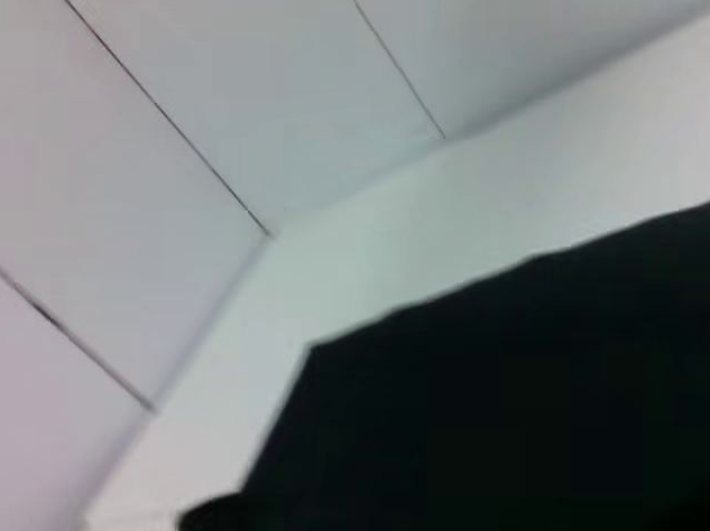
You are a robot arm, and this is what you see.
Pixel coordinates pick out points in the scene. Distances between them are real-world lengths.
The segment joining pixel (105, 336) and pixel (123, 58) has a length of 432 mm.
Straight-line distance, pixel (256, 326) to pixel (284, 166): 306 mm.
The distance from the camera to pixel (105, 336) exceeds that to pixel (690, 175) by 393 mm.
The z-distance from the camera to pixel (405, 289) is 714 mm.
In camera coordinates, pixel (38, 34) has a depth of 970 mm.
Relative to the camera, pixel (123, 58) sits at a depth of 1054 mm.
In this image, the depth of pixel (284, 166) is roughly 1107 mm.
